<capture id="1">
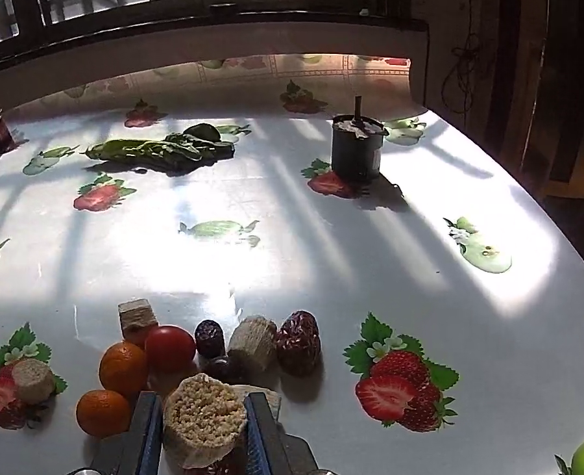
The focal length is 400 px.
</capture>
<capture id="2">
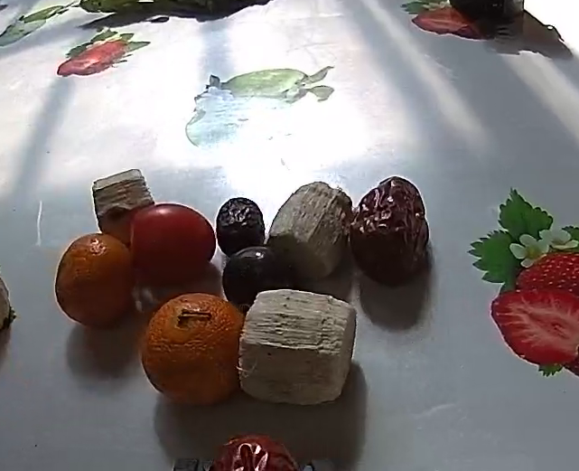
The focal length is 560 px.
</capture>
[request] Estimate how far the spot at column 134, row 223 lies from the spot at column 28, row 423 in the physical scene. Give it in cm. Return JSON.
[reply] {"result_cm": 8.4}
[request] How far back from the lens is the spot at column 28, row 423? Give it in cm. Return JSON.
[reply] {"result_cm": 17.3}
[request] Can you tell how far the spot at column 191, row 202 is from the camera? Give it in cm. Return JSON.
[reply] {"result_cm": 24.6}
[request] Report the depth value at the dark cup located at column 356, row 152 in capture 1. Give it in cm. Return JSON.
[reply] {"result_cm": 42.6}
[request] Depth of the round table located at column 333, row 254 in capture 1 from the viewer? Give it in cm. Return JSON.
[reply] {"result_cm": 33.7}
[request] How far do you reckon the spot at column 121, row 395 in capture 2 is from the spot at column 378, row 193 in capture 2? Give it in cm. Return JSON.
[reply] {"result_cm": 11.6}
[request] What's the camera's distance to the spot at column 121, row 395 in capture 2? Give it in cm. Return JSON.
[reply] {"result_cm": 17.8}
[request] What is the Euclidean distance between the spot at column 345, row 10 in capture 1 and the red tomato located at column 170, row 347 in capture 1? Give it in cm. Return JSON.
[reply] {"result_cm": 135.6}
